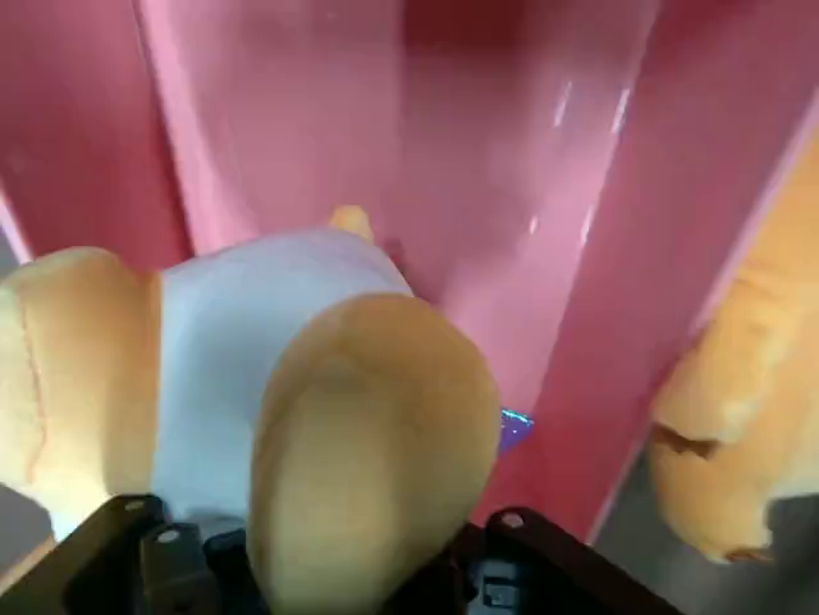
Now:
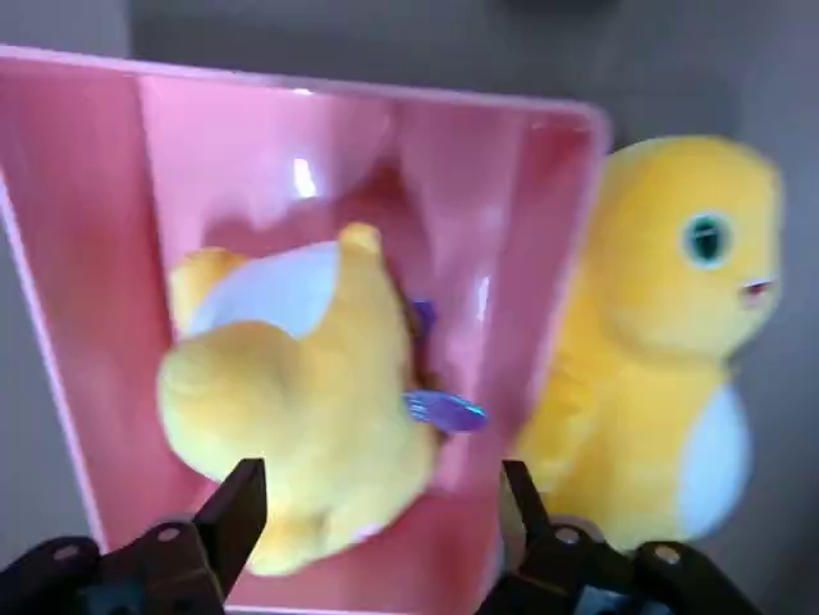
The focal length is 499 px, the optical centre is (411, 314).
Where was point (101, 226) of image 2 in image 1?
[88, 94]
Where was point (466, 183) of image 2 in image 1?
[589, 26]
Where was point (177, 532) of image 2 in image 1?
on the gripper
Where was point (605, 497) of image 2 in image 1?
[790, 442]
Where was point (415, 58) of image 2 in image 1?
out of view
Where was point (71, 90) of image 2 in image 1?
out of view
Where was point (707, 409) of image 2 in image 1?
out of view
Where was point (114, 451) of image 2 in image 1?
hidden
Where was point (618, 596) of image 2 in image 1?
on the gripper
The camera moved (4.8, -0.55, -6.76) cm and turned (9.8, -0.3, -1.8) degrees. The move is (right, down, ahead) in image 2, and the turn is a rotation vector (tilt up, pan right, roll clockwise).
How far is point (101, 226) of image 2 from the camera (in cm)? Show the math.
In image 1: (88, 94)
Lens distortion: small
With the camera's turn undone = (88, 94) rotated by (-9.8, 0.3, 1.8) degrees = (116, 181)
Parallax in y = 181 - 226 = -45 px
Pixels from centre = 181 - 314 = -133 px
Depth = (focal length * move down - pixels from centre * move ahead) / parallax = (499 * (-0.55) - (-133) * (-6.76)) / (-45) = (-274.45 - 899.08) / (-45) = -1173.53 / (-45) = 26.1 cm
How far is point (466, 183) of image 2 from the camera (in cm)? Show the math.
In image 1: (589, 26)
Lens distortion: small
With the camera's turn undone = (589, 26) rotated by (-9.8, 0.3, 1.8) degrees = (585, 135)
Parallax in x = 585 - 466 = 119 px
Pixels from centre = 585 - 411 = 174 px
Depth = (focal length * move right - pixels from centre * move ahead) / parallax = (499 * 4.8 - 174 * (-6.76)) / 119 = (2395.2 - (-1176.24)) / 119 = 3571.44 / 119 = 30.0 cm
